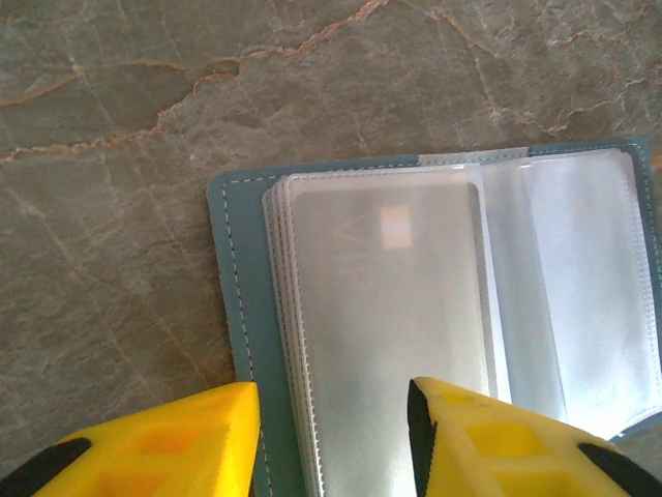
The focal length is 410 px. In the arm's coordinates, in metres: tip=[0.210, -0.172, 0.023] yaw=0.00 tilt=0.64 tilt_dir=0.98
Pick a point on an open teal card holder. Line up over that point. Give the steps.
Open teal card holder: at (234, 311)
Spot straight below the gripper: (326, 396)
Offset right in the image ≈ -0.020 m
Offset up in the image ≈ 0.021 m
Image right, in the arm's axes = (cos(yaw), sin(yaw)) = (cos(0.00), sin(0.00)) = (1.000, 0.000)
Image up, in the arm's axes = (-sin(yaw), cos(yaw)) = (0.000, 1.000)
Move = offset right × image right + offset up × image up = -0.020 × (1.000, 0.000) + 0.021 × (0.000, 1.000) = (-0.020, 0.021) m
Goal = tip + move = (0.210, -0.172) + (-0.020, 0.021) = (0.190, -0.151) m
Distance to move = √((-0.020)² + 0.021²) = 0.029 m
Lined up before moving (within 0.02 m)? 0.029 ≥ 0.02, so no
